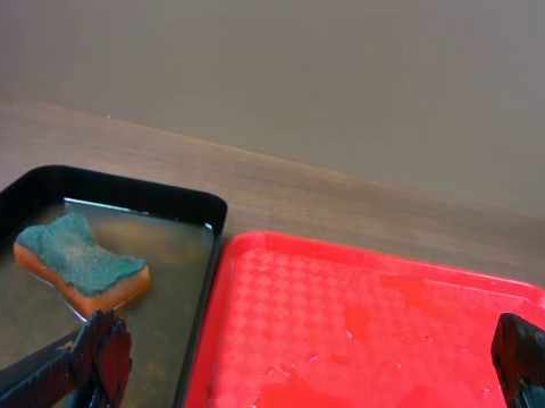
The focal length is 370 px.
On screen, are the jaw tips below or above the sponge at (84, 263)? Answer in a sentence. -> In the image, the jaw tips are below the sponge at (84, 263).
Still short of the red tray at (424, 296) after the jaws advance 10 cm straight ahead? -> Yes
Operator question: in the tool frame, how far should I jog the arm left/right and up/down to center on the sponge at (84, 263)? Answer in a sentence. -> In the gripper frame, pointing the fingers straight at the sponge at (84, 263) calls for a shift of 16.8 cm to the left and 8.7 cm down.
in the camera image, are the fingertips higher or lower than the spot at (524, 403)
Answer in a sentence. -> In the camera image, the fingertips appear higher than the spot at (524, 403).
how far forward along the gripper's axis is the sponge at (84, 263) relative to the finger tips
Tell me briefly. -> About 15.4 cm along the axis.
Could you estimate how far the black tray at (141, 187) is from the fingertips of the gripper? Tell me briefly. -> About 32.7 cm.
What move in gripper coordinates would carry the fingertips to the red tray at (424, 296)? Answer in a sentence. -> Using the gripper's own axes, the move from the fingertips to the red tray at (424, 296) is 12.2 cm to the right, 18.9 cm down and 24.0 cm forward.
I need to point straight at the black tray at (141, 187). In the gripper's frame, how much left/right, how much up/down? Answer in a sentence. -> It's 17.0 cm to the left and 7.5 cm down.
